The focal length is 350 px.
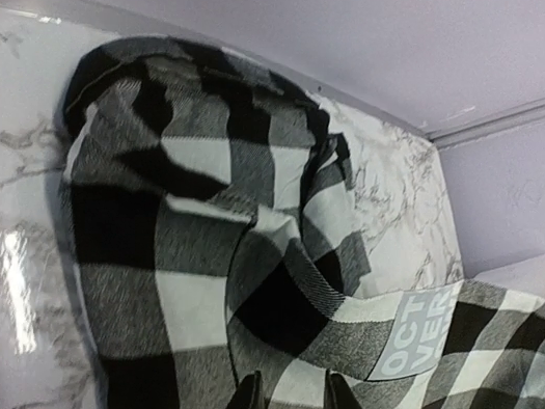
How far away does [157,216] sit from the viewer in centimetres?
13.8

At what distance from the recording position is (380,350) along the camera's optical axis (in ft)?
0.49

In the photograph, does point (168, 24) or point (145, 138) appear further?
point (168, 24)

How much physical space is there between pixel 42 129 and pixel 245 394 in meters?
0.14

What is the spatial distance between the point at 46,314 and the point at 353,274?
0.630 feet

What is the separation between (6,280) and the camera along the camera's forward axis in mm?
107

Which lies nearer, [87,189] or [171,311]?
[87,189]

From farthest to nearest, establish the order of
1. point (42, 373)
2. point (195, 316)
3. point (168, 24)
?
point (168, 24), point (195, 316), point (42, 373)

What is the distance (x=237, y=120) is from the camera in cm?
18.7

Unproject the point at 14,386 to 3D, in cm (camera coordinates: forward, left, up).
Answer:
(9.7, 10.1, -6.9)

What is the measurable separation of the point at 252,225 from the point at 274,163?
0.186 feet

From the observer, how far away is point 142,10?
0.19 metres

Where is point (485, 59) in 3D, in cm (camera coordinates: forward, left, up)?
(32.4, -24.0, 16.6)

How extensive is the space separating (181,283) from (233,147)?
0.08 metres

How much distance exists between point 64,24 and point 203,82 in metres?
0.08

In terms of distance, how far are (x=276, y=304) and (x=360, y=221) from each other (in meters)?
0.17

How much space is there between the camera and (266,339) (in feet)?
0.53

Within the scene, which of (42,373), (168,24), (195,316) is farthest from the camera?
(168,24)

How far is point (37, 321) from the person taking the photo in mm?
113

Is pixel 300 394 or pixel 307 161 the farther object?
pixel 307 161

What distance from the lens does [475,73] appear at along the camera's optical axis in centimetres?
35.6

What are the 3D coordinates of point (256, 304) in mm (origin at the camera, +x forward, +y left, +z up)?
(163, 8, -48)

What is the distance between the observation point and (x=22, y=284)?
112 millimetres
